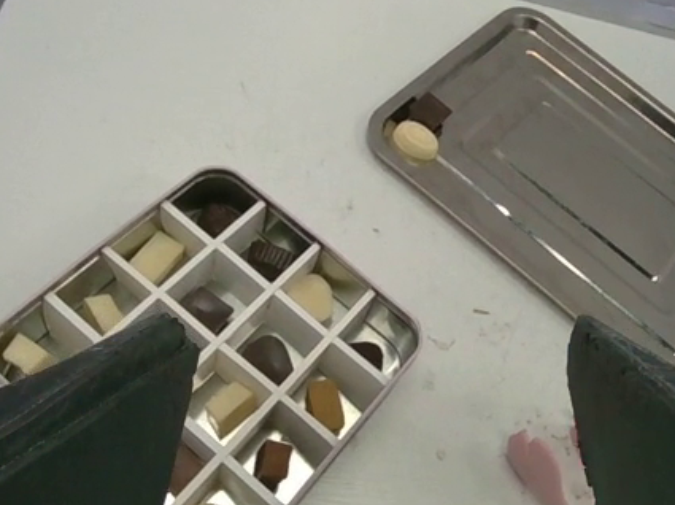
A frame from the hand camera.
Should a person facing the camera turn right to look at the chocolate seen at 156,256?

Yes

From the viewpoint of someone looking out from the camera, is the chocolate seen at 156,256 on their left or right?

Left

